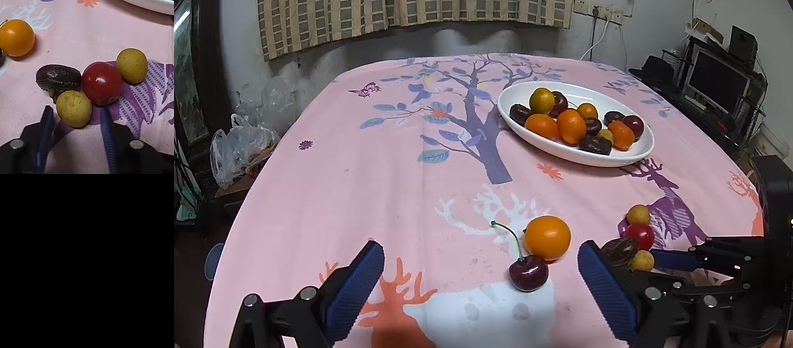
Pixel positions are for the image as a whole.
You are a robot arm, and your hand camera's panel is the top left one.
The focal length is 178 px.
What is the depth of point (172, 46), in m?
0.155
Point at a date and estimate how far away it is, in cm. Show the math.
Position in the image: (58, 78)
Edge pixels: (41, 88), (77, 69)
Apparent size = sqrt((77 - 41)^2 + (88 - 69)^2) = 41 px
True size: about 3.0 cm
Distance from the camera = focal length * true size / apparent size = 178 * 3.0 / 41 = 13.0 cm
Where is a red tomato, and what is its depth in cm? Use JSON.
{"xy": [101, 82], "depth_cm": 11.9}
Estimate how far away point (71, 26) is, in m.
0.187
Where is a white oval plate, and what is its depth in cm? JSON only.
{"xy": [159, 5], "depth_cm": 15.6}
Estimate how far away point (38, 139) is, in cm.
7.9
